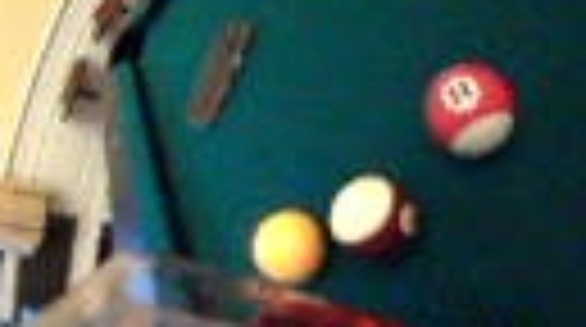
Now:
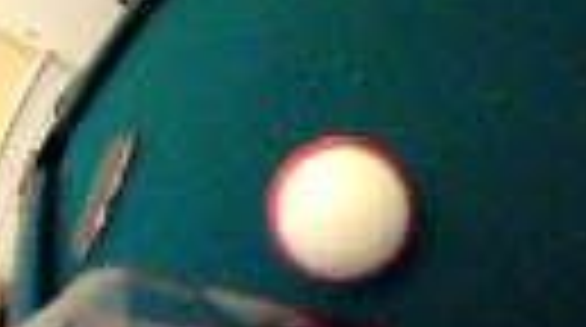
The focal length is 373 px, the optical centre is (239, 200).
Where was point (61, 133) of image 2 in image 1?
[135, 31]
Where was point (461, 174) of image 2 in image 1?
[532, 53]
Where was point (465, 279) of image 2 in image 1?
[537, 111]
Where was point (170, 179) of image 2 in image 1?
[297, 53]
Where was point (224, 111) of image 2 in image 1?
[345, 2]
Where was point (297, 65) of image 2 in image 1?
out of view
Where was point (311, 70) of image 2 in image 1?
out of view
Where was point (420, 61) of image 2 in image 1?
out of view
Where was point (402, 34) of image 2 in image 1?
out of view
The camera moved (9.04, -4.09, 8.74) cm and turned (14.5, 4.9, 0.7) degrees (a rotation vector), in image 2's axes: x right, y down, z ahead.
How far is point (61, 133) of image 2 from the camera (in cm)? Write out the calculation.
Same point in image 1: (135, 31)
Lens distortion: too large to triangulate
Estimated depth ≈ 79.0 cm
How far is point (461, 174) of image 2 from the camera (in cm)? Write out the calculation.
Same point in image 1: (532, 53)
Lens distortion: too large to triangulate
Estimated depth ≈ 14.5 cm
